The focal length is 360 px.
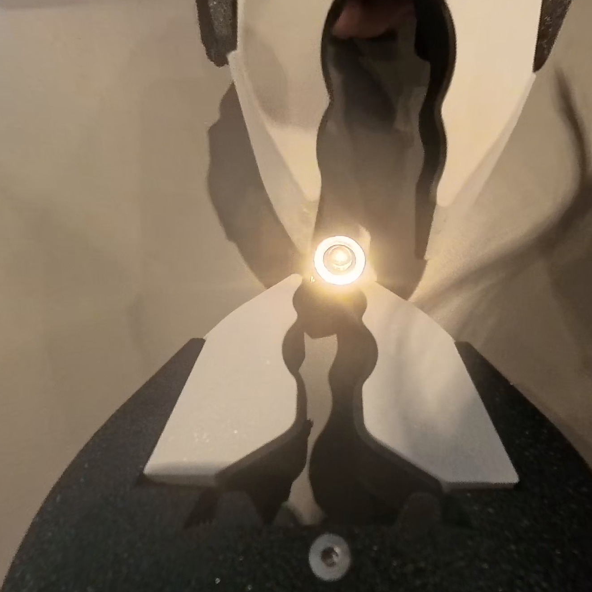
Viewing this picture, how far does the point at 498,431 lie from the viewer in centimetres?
6.8

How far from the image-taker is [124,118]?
0.173 m

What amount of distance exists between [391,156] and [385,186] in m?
0.015

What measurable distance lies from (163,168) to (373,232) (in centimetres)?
9.6

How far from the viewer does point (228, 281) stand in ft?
0.499

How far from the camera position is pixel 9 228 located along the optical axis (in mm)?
164

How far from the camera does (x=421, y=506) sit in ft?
0.184

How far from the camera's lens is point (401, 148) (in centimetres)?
15.9

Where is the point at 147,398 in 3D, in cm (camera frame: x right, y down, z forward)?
(-3.1, 2.2, 8.1)

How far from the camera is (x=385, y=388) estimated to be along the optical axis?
0.260 feet

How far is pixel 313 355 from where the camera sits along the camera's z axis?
0.468 ft

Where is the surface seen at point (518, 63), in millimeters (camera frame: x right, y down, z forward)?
(59, -61, 91)

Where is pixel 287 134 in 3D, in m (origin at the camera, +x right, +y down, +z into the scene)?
(-0.001, -0.043, 0.099)

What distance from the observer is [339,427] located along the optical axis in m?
0.135
